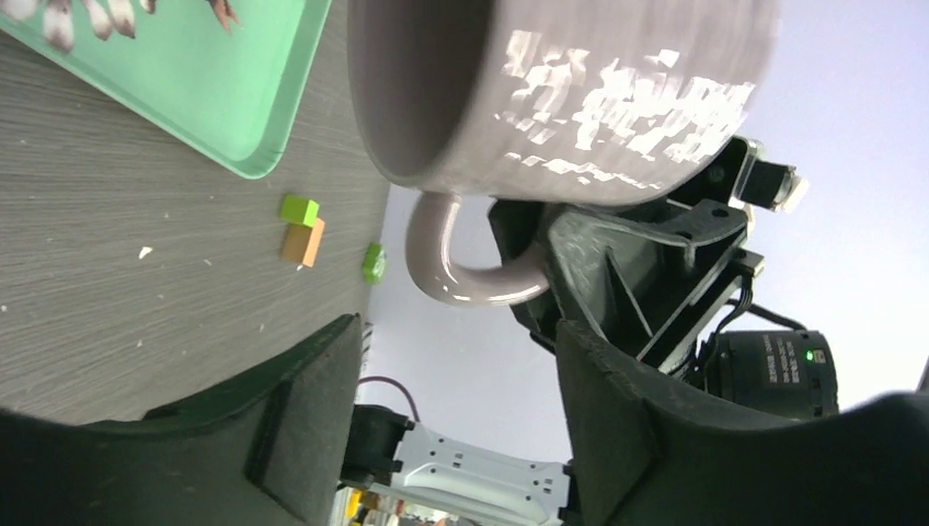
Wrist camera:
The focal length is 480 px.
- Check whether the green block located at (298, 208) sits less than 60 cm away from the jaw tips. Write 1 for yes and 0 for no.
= 1
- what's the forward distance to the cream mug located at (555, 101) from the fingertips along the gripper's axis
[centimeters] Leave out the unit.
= 0.8
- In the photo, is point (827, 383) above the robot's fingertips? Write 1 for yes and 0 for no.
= 0
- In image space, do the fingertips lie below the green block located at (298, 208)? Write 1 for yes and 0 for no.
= 1
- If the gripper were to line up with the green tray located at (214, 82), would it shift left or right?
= left
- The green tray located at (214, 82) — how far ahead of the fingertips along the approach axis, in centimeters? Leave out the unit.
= 21.7
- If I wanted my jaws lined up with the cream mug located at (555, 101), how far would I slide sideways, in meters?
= right 0.022
